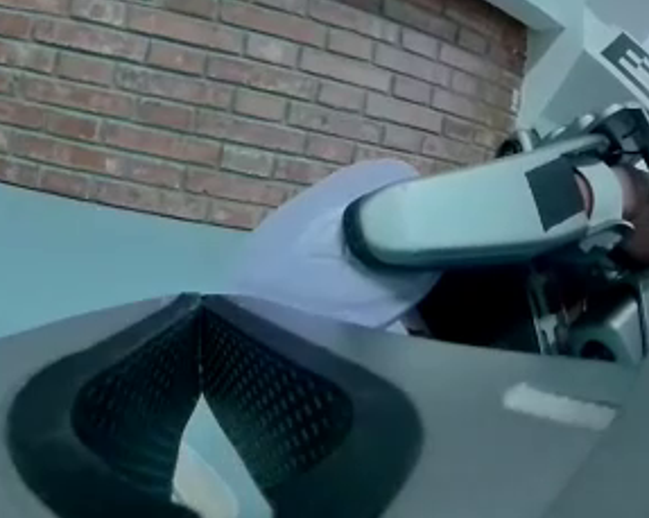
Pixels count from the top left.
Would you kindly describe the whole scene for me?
The camera looks past a gripper with dark, textured pads towards a brick wall and a pale blue-green surface. On the right, a long, light-coloured mechanical part with a dark band reaches in front of a pale, rounded item. More dark and metallic machinery can be seen at the right edge.
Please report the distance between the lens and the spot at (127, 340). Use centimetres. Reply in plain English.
Around 7.4 centimetres.
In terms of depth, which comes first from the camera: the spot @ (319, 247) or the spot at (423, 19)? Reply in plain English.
It's the spot @ (319, 247).
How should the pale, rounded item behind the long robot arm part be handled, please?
Please approach it slowly and grip it gently by an exposed edge, keeping clear of the arm part that overlaps it.
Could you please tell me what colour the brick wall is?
The brick wall is a reddish-brown colour.
